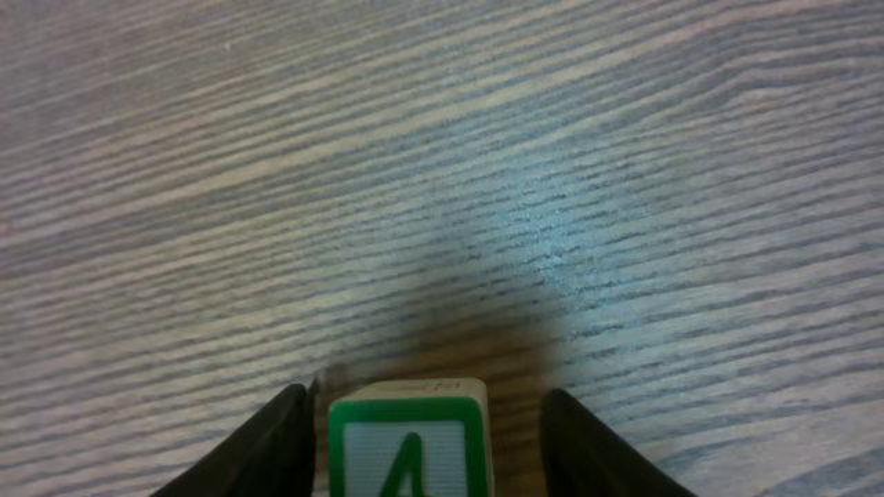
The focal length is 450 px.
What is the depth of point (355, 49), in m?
0.132
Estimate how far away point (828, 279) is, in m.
0.106
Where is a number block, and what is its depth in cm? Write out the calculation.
Location: (409, 442)
Edge pixels: (329, 437), (488, 437)
Size in pixels = 488 - 329 = 159 px
Physical size: about 3.0 cm
Depth = focal length * physical size / size in pixels = 450 * 3.0 / 159 = 8.5 cm
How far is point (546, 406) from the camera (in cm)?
9.2
